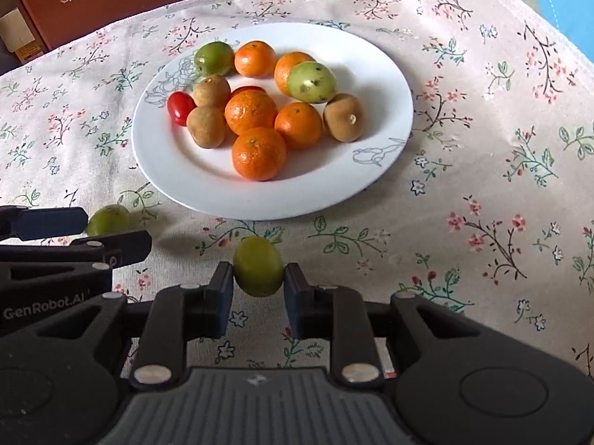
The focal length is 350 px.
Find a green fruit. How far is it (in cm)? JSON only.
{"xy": [259, 267], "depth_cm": 13.9}
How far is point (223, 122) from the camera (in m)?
0.230
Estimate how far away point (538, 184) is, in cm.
18.3
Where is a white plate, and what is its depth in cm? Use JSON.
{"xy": [322, 176], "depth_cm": 20.6}
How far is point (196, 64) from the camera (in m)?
0.271
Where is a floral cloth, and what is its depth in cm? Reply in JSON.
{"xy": [504, 214], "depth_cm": 17.8}
